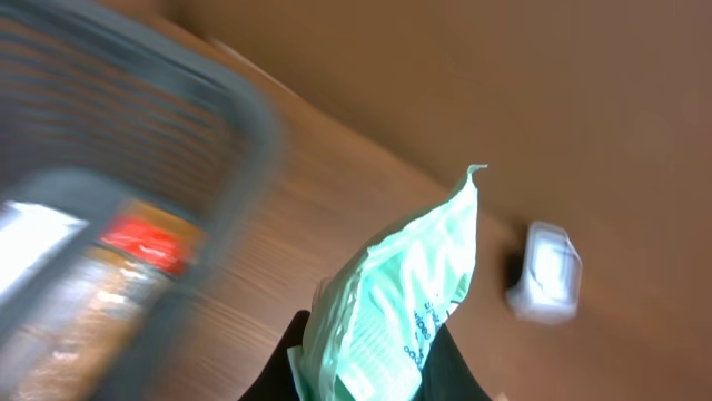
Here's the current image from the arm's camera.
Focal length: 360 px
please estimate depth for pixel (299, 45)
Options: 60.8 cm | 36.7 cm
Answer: 60.8 cm
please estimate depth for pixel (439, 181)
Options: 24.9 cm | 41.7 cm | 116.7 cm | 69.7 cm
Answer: 69.7 cm
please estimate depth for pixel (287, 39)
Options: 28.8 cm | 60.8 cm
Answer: 60.8 cm
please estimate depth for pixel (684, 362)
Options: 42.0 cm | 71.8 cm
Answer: 71.8 cm
